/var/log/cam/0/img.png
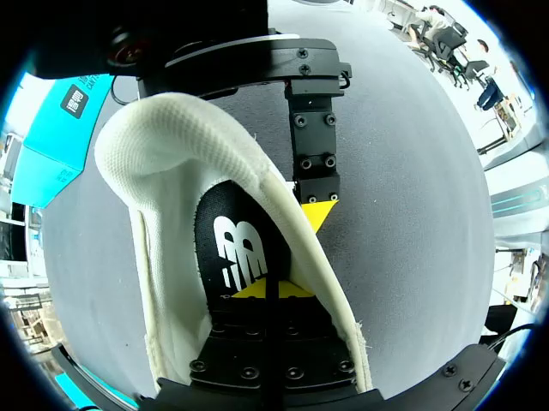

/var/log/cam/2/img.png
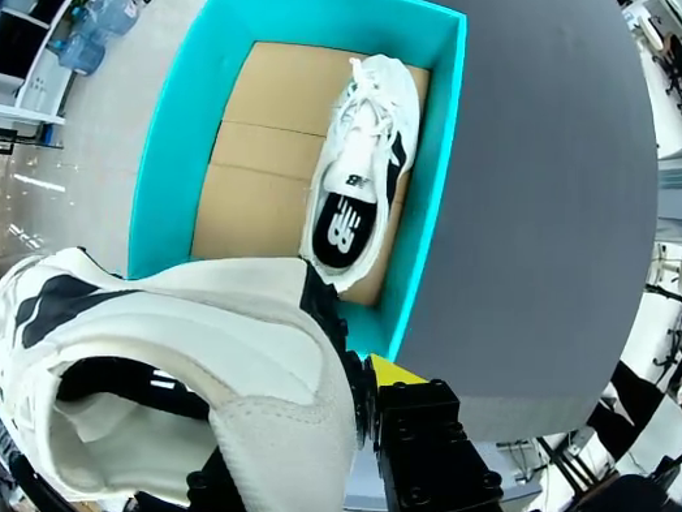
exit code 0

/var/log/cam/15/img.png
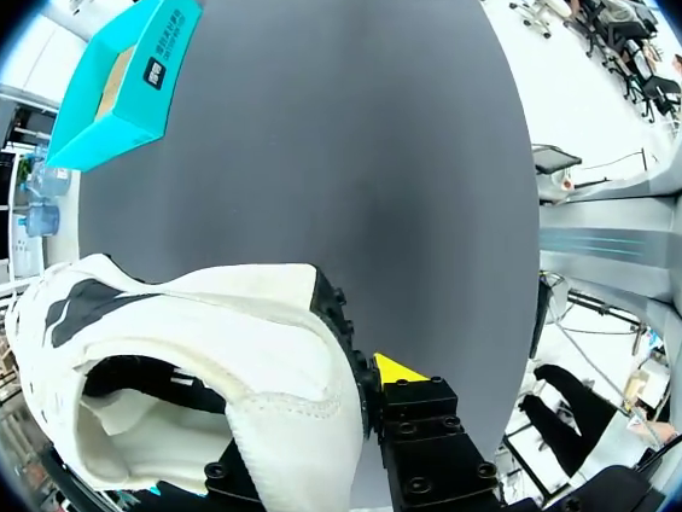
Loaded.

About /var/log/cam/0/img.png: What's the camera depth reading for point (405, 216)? 0.139 m.
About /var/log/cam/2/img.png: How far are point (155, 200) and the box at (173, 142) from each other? 0.072 m.
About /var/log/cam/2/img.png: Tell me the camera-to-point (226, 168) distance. 0.350 m.
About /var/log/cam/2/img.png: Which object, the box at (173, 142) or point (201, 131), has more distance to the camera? Point (201, 131).
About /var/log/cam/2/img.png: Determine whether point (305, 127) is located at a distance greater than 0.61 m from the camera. No.
